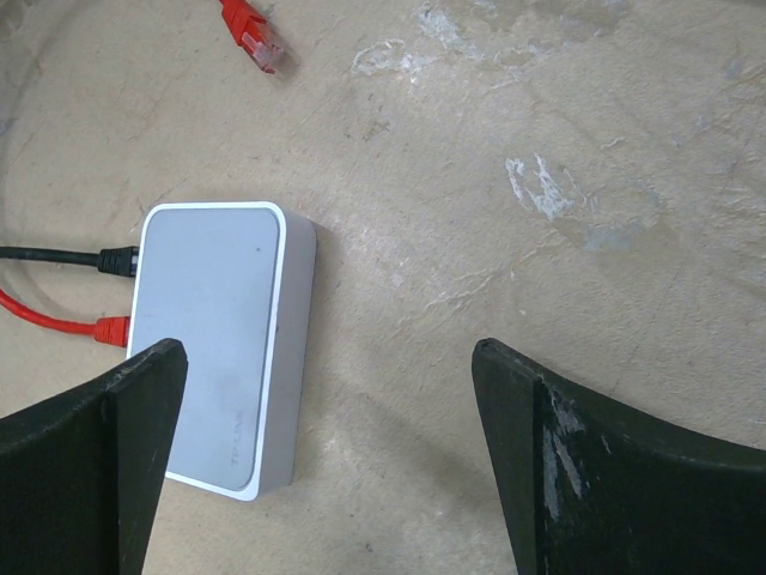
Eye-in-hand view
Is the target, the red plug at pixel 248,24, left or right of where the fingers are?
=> left
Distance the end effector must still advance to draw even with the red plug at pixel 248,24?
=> about 0.141 meters
